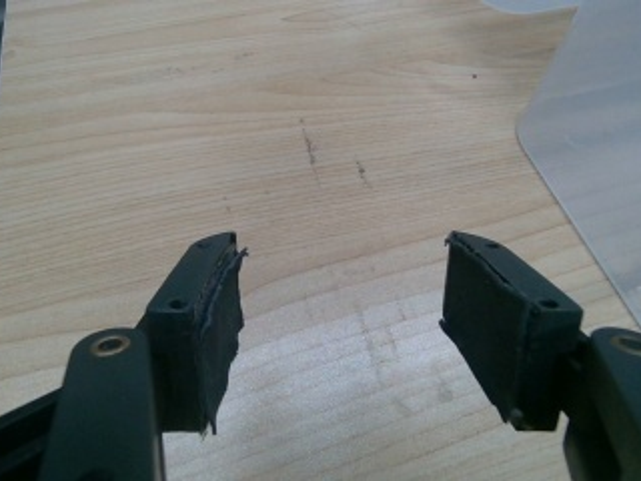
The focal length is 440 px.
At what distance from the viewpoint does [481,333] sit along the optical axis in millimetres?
89

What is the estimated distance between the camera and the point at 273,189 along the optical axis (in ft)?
0.64

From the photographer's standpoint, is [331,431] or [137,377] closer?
[137,377]

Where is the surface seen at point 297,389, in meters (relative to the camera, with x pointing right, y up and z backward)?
(-0.008, -0.053, -0.155)

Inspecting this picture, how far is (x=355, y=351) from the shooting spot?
16.3 centimetres

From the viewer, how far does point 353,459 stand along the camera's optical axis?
0.14 m

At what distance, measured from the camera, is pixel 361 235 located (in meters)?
0.19

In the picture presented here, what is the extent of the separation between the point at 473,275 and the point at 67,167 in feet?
0.62

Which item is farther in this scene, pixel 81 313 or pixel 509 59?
pixel 509 59

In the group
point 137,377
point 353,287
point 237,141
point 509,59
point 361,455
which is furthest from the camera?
point 509,59

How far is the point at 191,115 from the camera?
215 mm

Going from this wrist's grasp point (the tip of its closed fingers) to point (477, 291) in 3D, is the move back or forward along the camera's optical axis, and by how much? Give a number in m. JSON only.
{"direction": "back", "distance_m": 0.023}

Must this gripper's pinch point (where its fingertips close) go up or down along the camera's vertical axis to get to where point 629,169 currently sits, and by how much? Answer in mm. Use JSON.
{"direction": "up", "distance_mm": 33}

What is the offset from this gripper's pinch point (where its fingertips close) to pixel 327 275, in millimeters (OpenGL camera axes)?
(-2, -8, -64)

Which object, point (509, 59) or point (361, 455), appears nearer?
point (361, 455)

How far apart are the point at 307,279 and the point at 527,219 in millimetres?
101

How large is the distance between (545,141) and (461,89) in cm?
5.5

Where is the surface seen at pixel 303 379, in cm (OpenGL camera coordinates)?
(-0.6, -5.0, -15.6)

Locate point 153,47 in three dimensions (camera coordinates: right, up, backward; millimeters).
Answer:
(-94, 109, -238)

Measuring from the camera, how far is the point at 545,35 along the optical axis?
0.26 meters

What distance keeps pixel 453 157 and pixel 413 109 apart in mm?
35

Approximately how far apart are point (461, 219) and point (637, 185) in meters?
0.06

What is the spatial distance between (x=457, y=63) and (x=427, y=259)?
0.411 feet

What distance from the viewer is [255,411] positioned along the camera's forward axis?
0.15 m

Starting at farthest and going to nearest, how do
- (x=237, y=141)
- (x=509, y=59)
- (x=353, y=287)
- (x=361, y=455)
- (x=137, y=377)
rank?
1. (x=509, y=59)
2. (x=237, y=141)
3. (x=353, y=287)
4. (x=361, y=455)
5. (x=137, y=377)

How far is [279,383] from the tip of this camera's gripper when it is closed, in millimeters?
65

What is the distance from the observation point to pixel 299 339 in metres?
0.16
